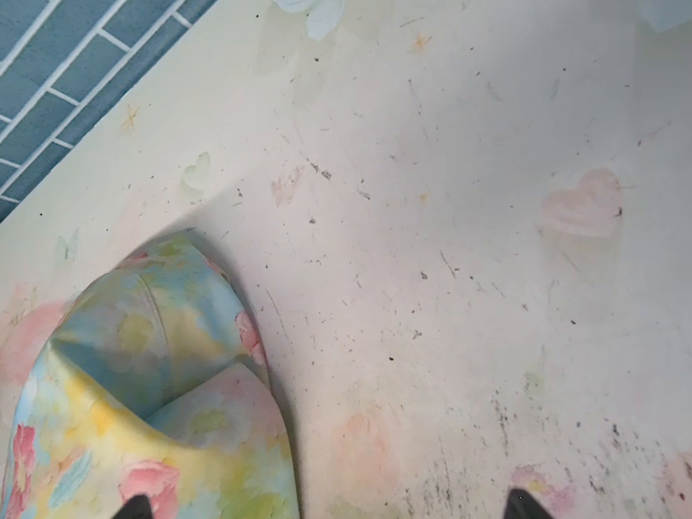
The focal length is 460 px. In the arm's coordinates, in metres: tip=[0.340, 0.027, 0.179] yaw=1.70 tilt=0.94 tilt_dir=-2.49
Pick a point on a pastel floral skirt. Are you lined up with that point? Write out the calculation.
Pastel floral skirt: at (171, 406)
Where the gripper would land, going straight down: (506, 454)
Offset right in the image ≈ -0.168 m
Offset up in the image ≈ 0.022 m
Image right, in the arm's axes = (cos(yaw), sin(yaw)) = (cos(1.70), sin(1.70)) = (-0.129, 0.992)
Image up, in the arm's axes = (-sin(yaw), cos(yaw)) = (-0.992, -0.129)
Move = offset right × image right + offset up × image up = -0.168 × (-0.129, 0.992) + 0.022 × (-0.992, -0.129) = (0.000, -0.169) m
Target = tip + move = (0.340, 0.027) + (0.000, -0.169) = (0.340, -0.142) m
Length of the move = √(0.000² + (-0.169)²) = 0.169 m
Lined up (within 0.02 m)? 0.169 ≥ 0.02, so no
